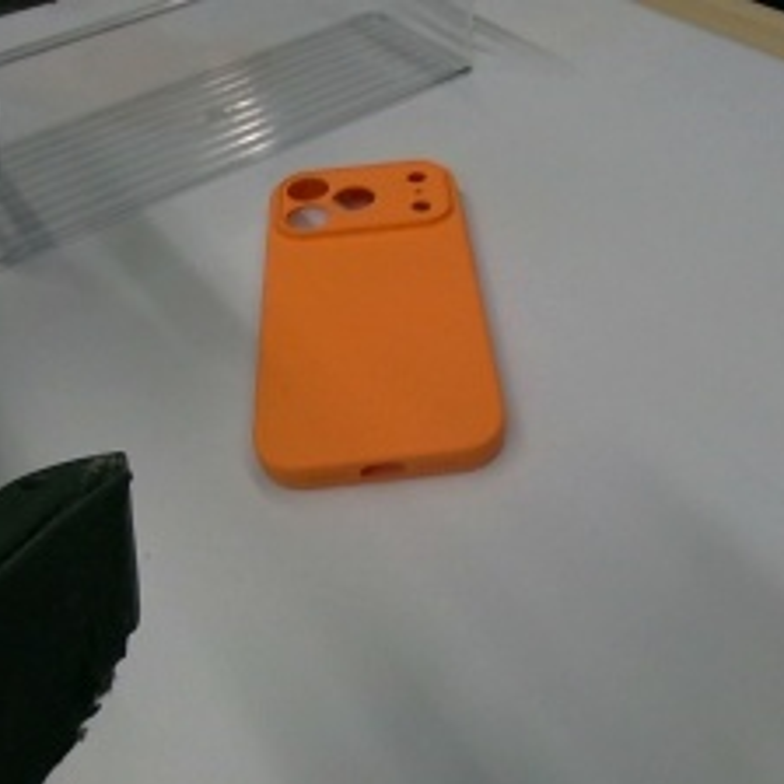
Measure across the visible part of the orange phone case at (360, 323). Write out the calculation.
True span ≈ 7.4 cm
Endpoints: (262, 334), (481, 311)
Span in the image = √((481 − 262)² + (334 − 311)²) = 220 px
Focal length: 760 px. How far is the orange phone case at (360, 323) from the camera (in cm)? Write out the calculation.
Distance from the camera = focal length × true span ÷ span in the image = 760 × 7.4 ÷ 220 = 25.6 cm
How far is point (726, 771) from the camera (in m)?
0.17
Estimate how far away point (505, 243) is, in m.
0.30
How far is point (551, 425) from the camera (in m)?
0.24
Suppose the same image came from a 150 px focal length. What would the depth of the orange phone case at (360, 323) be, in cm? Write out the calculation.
Distance from the camera = focal length × true span ÷ span in the image = 150 × 7.4 ÷ 220 = 5.0 cm
